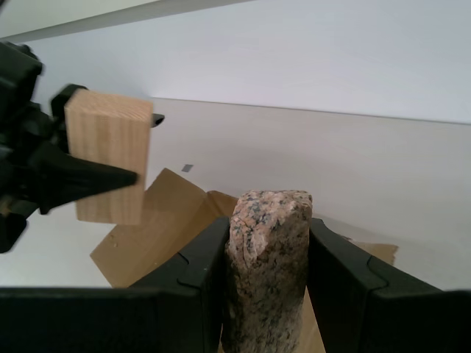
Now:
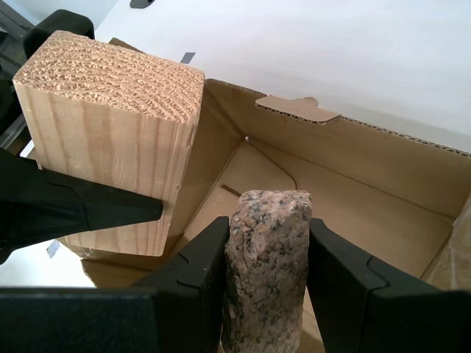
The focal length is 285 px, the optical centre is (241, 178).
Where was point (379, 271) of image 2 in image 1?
on the gripper
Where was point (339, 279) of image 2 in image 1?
on the gripper
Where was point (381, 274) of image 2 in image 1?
on the gripper
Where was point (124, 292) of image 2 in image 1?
on the gripper
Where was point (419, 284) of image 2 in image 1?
on the gripper
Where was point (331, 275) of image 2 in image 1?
on the gripper
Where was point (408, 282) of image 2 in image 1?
on the gripper
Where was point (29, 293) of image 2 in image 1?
on the gripper
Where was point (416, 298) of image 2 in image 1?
on the gripper
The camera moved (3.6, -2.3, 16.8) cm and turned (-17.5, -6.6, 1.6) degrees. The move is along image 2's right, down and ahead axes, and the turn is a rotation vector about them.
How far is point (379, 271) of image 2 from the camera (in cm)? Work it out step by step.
Match in image 1: it moves with the camera, so can't triangulate
Estimated depth ≈ 6.4 cm
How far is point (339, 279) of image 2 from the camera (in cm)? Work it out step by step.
Match in image 1: it moves with the camera, so can't triangulate
Estimated depth ≈ 7.0 cm
